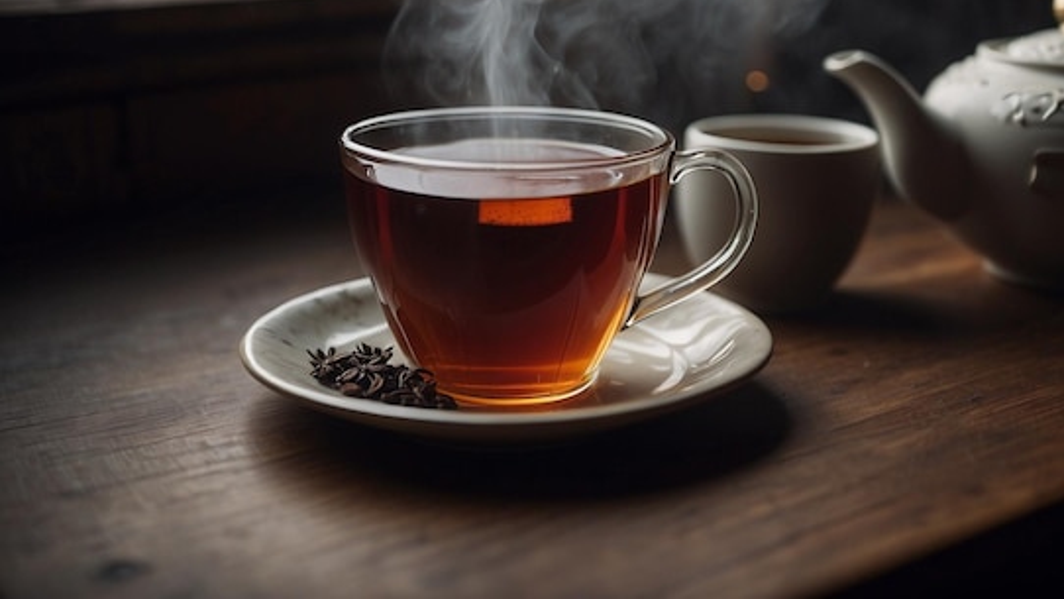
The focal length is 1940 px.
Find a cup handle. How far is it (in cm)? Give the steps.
Location: (731, 244)
Edge pixels: (637, 323), (737, 160)
Size in pixels = √((737 - 637)² + (323 - 160)²) = 191 px
Actual size ≈ 5.7 cm
Depth = focal length · actual size / size in pixels = 1940 · 5.7 / 191 = 57.9 cm
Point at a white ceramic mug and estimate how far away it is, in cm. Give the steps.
Location: (790, 203)
Edge pixels: (737, 299), (829, 118)
Size in pixels = √((829 - 737)² + (299 - 118)²) = 203 px
Actual size ≈ 6.8 cm
Depth = focal length · actual size / size in pixels = 1940 · 6.8 / 203 = 65.0 cm
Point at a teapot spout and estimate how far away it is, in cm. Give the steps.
Location: (907, 134)
Edge pixels: (851, 52), (962, 213)
Size in pixels = √((962 - 851)² + (213 - 52)²) = 196 px
Actual size ≈ 6.9 cm
Depth = focal length · actual size / size in pixels = 1940 · 6.9 / 196 = 68.3 cm
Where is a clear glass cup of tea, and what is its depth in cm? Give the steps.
Location: (521, 240)
Edge pixels: (356, 244), (752, 232)
Size in pixels = √((752 - 356)² + (244 - 232)²) = 396 px
Actual size ≈ 11.3 cm
Depth = focal length · actual size / size in pixels = 1940 · 11.3 / 396 = 55.4 cm
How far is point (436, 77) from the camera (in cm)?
82.0
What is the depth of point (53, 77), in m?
0.723
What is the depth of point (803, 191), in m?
0.649
